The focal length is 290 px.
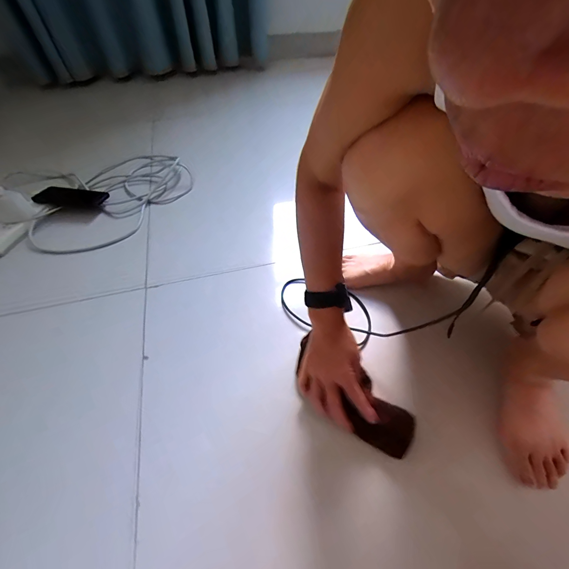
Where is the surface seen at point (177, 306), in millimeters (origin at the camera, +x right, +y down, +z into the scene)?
(-227, 47, 621)

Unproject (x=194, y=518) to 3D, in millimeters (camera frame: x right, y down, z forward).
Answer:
(-166, 430, 541)

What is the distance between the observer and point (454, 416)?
527mm

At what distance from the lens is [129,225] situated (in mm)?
761

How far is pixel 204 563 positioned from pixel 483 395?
0.567 m

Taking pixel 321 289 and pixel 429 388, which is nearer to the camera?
pixel 321 289

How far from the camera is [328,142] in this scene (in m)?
0.280

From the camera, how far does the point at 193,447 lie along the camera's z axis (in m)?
0.598

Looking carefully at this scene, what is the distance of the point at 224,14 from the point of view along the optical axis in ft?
4.274

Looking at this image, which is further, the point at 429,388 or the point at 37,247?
the point at 37,247

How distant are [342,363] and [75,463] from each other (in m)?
0.532

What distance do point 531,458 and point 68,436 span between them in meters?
0.769

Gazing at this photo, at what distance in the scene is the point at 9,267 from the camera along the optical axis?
2.076 feet

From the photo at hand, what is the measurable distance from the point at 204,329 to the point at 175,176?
1.598 ft

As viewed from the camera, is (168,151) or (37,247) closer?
(37,247)

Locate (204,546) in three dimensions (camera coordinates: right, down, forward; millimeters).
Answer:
(-141, 462, 519)

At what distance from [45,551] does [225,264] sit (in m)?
1.019

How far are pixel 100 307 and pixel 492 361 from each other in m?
0.772

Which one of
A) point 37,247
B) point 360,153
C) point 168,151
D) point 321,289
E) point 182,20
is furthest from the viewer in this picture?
point 182,20

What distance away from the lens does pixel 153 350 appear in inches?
23.78

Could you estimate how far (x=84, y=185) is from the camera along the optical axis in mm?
842

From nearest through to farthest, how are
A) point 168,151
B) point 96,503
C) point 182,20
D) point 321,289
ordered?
point 321,289 < point 96,503 < point 168,151 < point 182,20

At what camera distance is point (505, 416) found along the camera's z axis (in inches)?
17.76
